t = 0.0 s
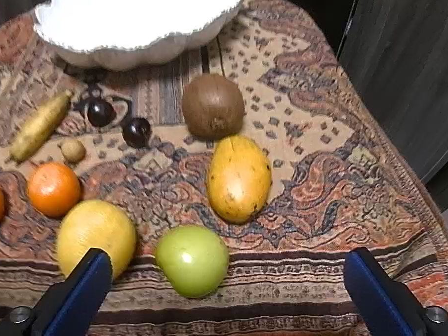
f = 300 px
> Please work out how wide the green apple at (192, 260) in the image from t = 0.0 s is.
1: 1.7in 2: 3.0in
1
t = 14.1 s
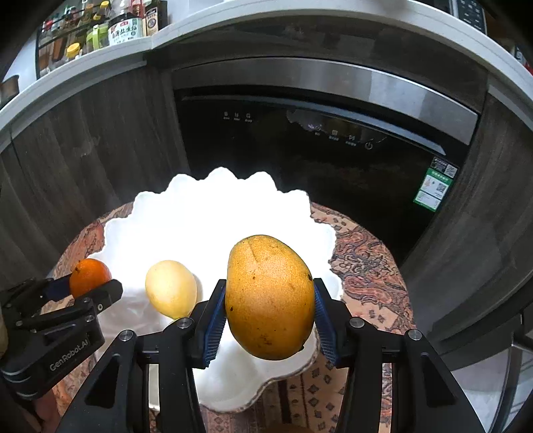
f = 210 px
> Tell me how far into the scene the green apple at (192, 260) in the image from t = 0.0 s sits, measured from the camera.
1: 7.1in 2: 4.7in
1
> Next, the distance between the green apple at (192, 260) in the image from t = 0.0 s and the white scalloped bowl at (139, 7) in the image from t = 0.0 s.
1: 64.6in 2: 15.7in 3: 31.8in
2
